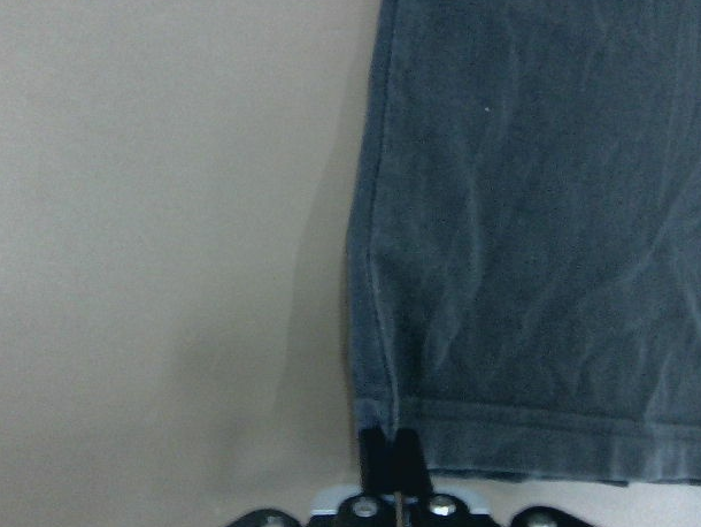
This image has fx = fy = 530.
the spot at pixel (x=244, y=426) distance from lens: 15 cm
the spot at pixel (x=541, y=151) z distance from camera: 19 cm
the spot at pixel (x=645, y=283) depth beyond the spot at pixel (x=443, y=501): 9 cm
